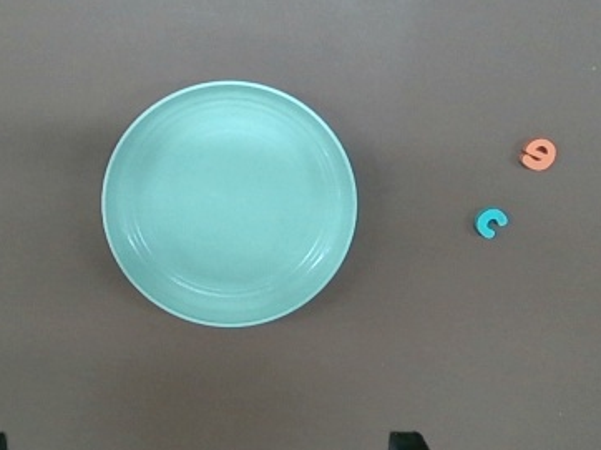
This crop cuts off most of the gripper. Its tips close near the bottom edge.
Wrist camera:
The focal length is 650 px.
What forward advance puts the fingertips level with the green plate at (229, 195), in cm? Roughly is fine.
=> 36
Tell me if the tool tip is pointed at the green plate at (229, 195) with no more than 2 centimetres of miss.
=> nope
